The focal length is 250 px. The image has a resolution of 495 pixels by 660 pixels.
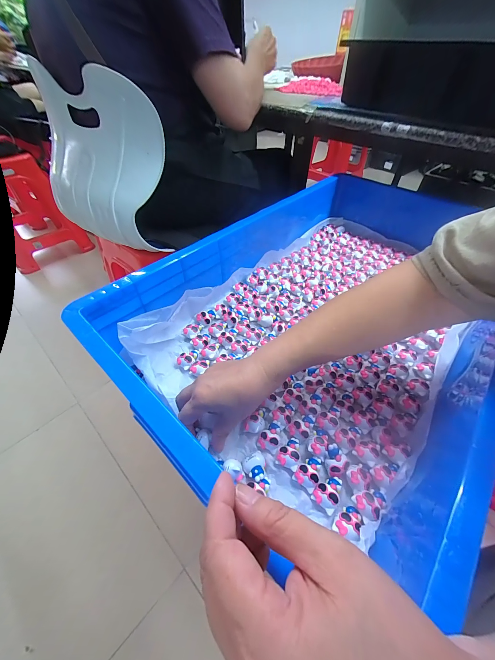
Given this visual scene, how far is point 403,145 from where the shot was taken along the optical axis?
1.586 ft

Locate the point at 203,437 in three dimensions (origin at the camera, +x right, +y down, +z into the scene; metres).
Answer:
(-0.052, 0.129, 0.297)

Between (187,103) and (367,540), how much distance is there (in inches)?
31.03

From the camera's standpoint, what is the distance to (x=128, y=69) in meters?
0.457

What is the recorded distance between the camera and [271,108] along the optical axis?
614mm

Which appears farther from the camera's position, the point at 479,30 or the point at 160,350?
the point at 479,30

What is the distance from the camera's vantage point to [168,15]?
40.2 centimetres

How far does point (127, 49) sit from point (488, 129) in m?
0.623

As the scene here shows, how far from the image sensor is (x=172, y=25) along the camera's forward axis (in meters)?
0.413

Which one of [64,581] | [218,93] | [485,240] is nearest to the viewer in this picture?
[485,240]

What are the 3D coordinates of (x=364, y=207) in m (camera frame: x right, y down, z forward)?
(0.280, -0.293, 0.596)

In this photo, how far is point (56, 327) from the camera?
3.478 ft

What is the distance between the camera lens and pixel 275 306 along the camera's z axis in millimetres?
433

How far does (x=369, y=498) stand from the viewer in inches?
9.86

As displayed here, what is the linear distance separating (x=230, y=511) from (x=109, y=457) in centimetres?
79.4

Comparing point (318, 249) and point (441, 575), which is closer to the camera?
point (441, 575)

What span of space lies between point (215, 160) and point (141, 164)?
19.5cm

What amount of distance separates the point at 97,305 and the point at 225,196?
513 millimetres

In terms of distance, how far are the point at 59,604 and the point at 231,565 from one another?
80.5 centimetres

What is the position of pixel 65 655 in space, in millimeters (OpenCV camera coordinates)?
(-368, 659, 503)

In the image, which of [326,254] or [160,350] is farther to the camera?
[326,254]

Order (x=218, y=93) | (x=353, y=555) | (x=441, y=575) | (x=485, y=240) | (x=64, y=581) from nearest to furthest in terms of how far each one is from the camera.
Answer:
1. (x=353, y=555)
2. (x=441, y=575)
3. (x=485, y=240)
4. (x=218, y=93)
5. (x=64, y=581)

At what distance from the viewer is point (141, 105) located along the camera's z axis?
435mm
